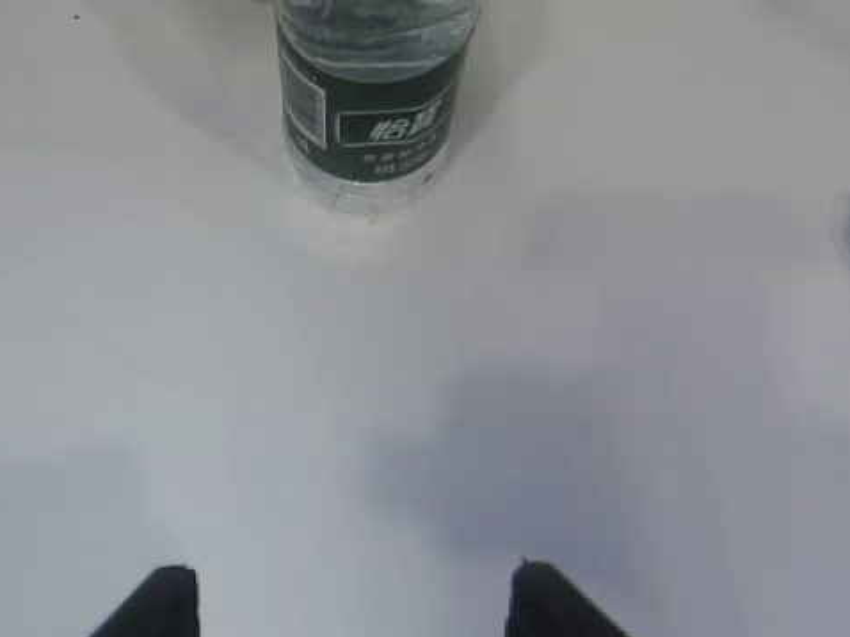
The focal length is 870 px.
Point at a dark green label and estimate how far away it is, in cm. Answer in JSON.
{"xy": [365, 132], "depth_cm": 27.5}
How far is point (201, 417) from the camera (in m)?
0.307
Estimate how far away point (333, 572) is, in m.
0.291
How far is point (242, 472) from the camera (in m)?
0.301
